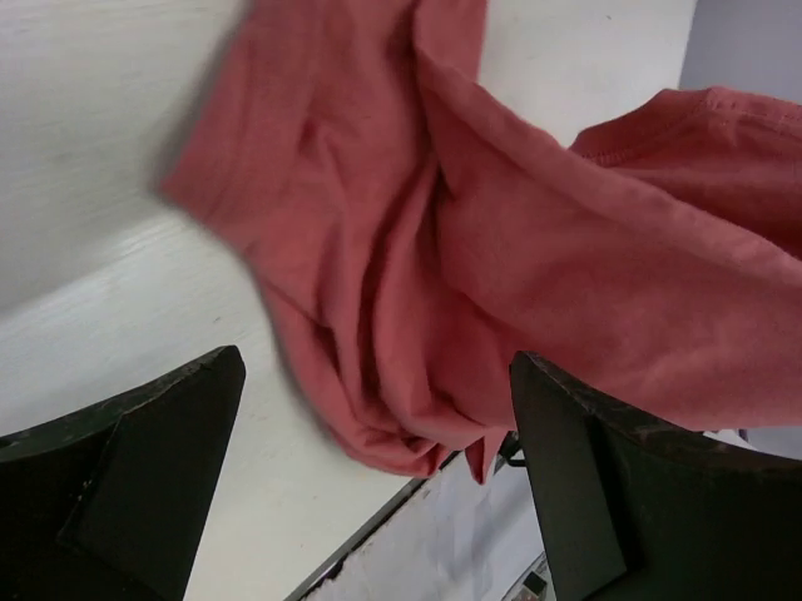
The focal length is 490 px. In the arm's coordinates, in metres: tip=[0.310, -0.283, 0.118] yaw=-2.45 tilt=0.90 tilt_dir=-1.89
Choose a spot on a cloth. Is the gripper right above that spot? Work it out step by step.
Cloth: at (421, 238)
Going straight down, the gripper lands at: (215, 276)
Gap right in the picture ≈ 0.105 m
Gap up in the picture ≈ -0.002 m
Picture right, in the arm's axes = (cos(yaw), sin(yaw)) = (cos(-2.45), sin(-2.45)) = (-0.770, -0.638)
Picture up, in the arm's axes = (-sin(yaw), cos(yaw)) = (0.638, -0.770)
Move = gap right × picture right + gap up × picture up = 0.105 × (-0.770, -0.638) + (-0.002) × (0.638, -0.770) = (-0.082, -0.065) m
Target = tip + move = (0.310, -0.283) + (-0.082, -0.065) = (0.228, -0.348) m
Distance to move = √((-0.082)² + (-0.065)²) = 0.105 m
Lined up (within 0.02 m)? 0.105 ≥ 0.02, so no
